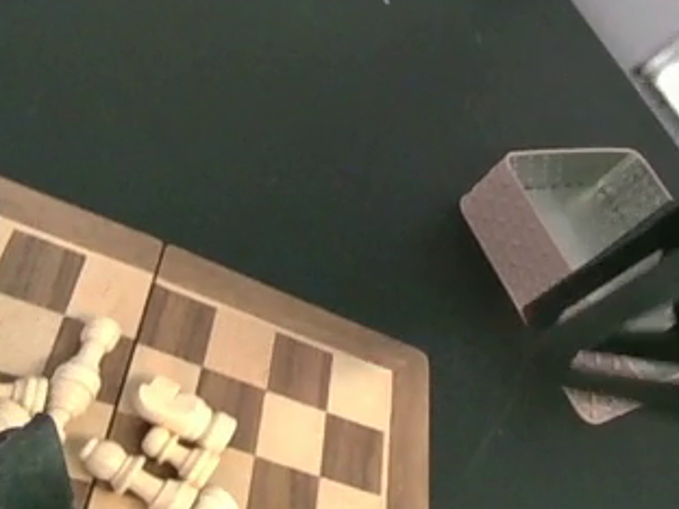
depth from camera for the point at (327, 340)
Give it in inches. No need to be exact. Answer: 16
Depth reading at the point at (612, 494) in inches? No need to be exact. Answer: 19
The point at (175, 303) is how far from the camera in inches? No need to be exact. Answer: 15
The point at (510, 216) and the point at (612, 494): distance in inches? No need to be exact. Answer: 7
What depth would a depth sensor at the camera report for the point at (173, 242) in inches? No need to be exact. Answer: 17
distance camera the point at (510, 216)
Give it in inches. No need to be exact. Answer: 21
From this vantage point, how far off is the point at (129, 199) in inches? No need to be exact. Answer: 17
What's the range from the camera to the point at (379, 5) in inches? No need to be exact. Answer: 26
